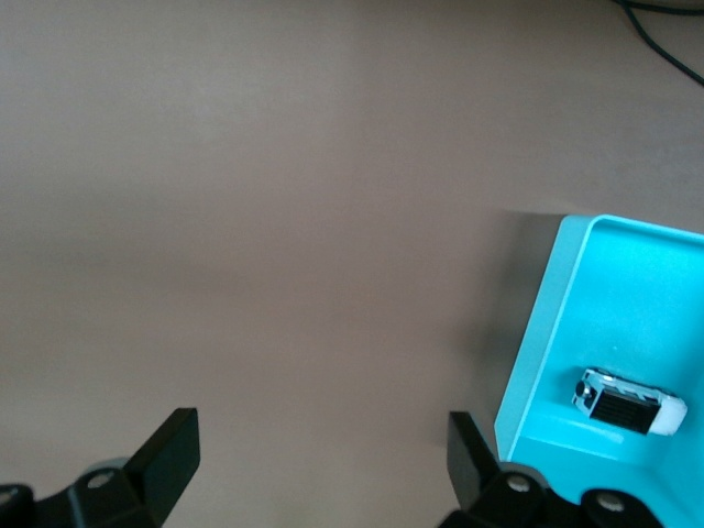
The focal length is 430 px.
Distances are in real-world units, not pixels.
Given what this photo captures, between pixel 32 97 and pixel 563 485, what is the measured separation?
0.820 meters

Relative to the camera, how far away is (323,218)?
539 mm

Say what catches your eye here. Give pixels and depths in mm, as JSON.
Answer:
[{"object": "white jeep toy", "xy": [629, 402], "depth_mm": 486}]

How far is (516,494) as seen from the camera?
3.92 inches

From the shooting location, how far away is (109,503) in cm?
9.8

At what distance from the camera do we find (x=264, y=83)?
0.512 meters

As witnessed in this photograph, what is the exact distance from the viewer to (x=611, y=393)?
1.602 ft

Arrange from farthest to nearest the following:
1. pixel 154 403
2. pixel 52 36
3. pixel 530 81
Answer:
1. pixel 154 403
2. pixel 52 36
3. pixel 530 81

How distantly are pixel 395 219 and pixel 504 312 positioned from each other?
0.599 feet

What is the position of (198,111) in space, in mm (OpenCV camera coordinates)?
(-195, -192, 528)

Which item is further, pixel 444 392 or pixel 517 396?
pixel 444 392

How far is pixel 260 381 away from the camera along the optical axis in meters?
0.599

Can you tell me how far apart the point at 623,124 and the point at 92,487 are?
22.33 inches

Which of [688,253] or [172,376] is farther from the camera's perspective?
[172,376]

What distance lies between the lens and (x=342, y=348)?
1.884 ft

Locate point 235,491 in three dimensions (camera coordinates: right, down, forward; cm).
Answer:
(-18.1, 34.3, 64.3)

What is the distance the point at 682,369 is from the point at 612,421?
0.127 m

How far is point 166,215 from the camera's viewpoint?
0.562m
